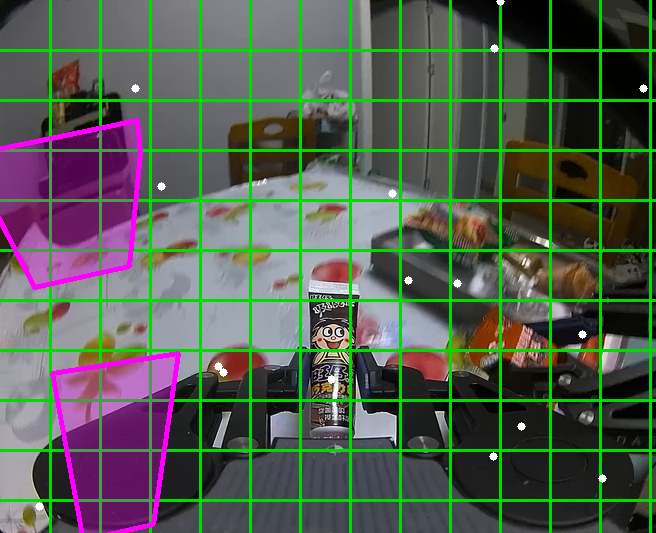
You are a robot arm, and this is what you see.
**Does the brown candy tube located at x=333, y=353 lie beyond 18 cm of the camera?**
no

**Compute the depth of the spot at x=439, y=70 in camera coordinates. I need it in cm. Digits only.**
197.7

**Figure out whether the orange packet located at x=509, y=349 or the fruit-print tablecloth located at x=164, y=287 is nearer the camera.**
orange packet

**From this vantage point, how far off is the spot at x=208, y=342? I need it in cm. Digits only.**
27.6

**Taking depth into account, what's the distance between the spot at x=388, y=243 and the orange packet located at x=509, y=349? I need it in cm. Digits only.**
24.3

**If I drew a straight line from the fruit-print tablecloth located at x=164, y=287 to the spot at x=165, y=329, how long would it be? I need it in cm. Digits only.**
9.2

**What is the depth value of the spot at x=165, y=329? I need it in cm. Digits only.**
29.1

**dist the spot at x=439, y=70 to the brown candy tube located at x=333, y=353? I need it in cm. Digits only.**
268.6

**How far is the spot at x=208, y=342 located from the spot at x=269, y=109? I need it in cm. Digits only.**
146.4

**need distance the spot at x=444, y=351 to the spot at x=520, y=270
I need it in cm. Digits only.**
17.5

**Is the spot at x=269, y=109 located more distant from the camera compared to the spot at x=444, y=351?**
yes

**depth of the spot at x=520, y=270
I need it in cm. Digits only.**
33.8

